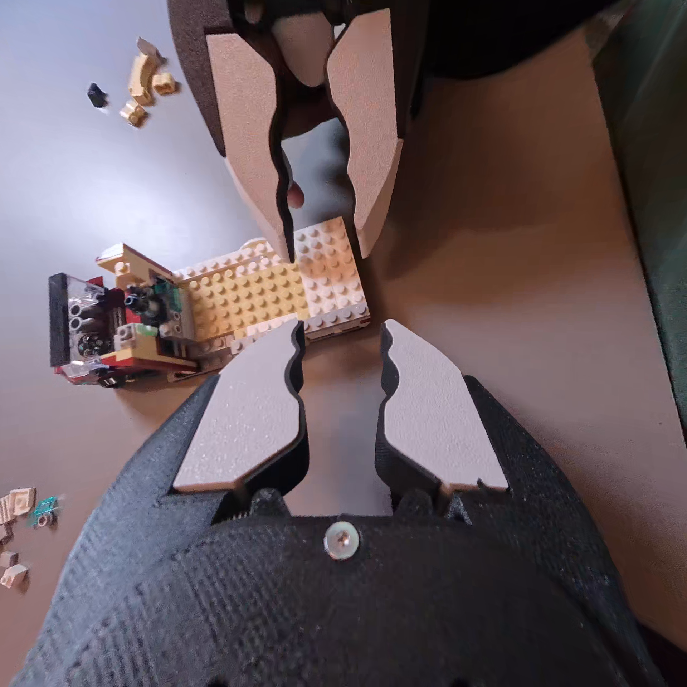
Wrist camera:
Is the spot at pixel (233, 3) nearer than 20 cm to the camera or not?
yes
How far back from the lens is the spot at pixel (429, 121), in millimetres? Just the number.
200
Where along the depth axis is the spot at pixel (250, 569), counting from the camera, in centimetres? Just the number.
5
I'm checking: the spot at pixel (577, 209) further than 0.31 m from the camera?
no
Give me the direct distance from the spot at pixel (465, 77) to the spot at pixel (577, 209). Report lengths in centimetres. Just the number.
12
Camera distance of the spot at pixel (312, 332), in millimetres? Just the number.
161
